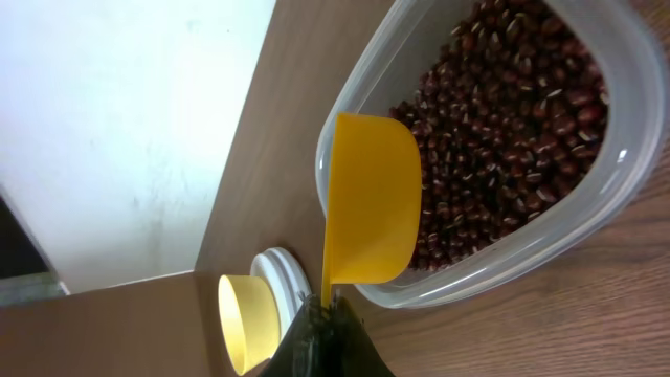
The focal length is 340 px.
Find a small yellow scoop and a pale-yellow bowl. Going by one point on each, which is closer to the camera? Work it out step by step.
Small yellow scoop: at (375, 163), depth ≈ 9.9 cm
Pale-yellow bowl: at (247, 308), depth ≈ 37.8 cm
Depths: 9.9 < 37.8
Answer: small yellow scoop
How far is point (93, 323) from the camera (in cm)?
100.8
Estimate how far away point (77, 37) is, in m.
0.396
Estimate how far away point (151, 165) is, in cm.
64.0
